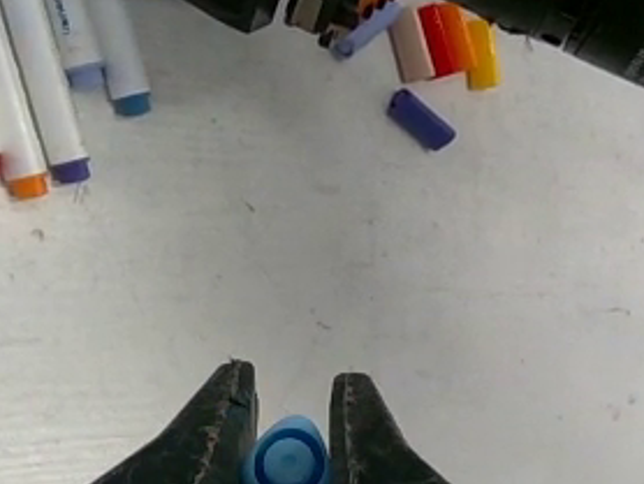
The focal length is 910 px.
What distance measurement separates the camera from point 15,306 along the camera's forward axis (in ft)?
0.94

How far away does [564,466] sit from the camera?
45.7 cm

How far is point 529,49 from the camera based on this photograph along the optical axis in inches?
17.27

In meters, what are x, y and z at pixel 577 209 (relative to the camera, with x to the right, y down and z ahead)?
(0.130, -0.016, 0.463)

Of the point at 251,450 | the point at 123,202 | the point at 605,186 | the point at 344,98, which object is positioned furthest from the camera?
the point at 605,186

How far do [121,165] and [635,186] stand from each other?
0.30 metres

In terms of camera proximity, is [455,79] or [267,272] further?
[455,79]

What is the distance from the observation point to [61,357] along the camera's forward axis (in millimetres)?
295

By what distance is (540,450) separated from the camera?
0.45m

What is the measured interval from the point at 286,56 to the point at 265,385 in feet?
0.41

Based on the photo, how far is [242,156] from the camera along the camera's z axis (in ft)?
1.11

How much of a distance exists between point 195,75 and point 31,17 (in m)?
0.06

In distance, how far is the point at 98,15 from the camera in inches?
11.79

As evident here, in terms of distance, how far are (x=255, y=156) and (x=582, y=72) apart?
0.677 feet

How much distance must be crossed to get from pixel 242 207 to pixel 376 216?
66 millimetres

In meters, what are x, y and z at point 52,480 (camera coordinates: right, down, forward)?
(-0.088, 0.078, 0.293)

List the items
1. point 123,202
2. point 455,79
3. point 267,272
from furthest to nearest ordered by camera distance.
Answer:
1. point 455,79
2. point 267,272
3. point 123,202

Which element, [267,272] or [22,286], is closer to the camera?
[22,286]

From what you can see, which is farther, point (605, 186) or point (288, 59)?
point (605, 186)

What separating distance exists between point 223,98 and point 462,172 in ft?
0.42

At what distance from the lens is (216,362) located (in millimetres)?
331

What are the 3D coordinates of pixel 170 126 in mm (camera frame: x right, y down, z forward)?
(-53, -40, 320)

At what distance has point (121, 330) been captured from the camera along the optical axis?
30.8cm
